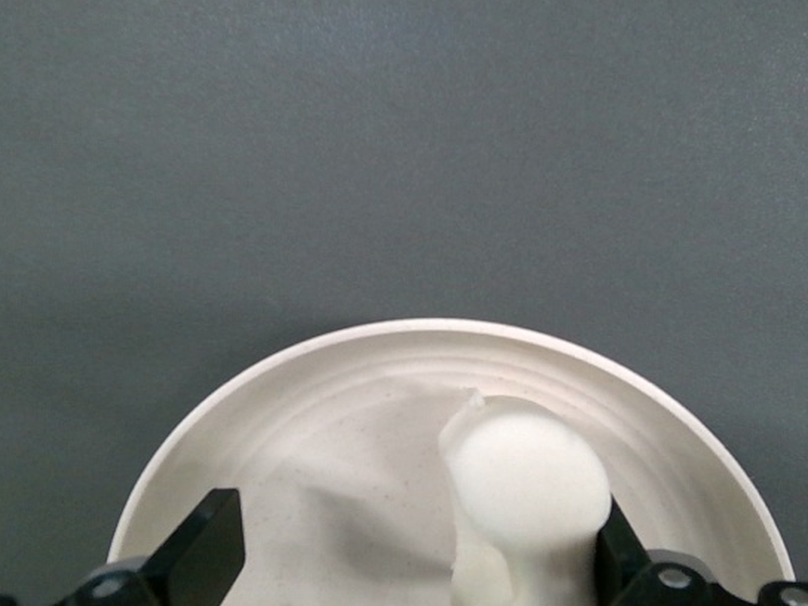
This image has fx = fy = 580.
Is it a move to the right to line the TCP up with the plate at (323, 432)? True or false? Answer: False.
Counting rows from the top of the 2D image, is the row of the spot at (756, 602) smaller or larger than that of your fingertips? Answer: Larger.
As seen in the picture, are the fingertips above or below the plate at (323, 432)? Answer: Below.
